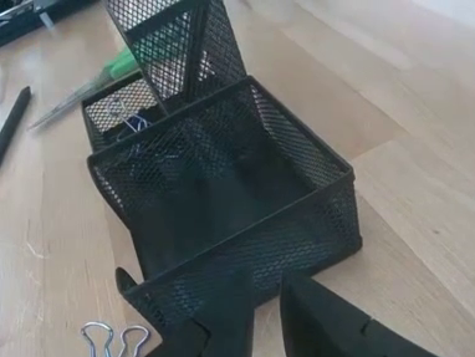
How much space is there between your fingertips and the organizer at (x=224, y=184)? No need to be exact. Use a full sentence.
The distance from the fingertips to the organizer at (x=224, y=184) is 15 centimetres.

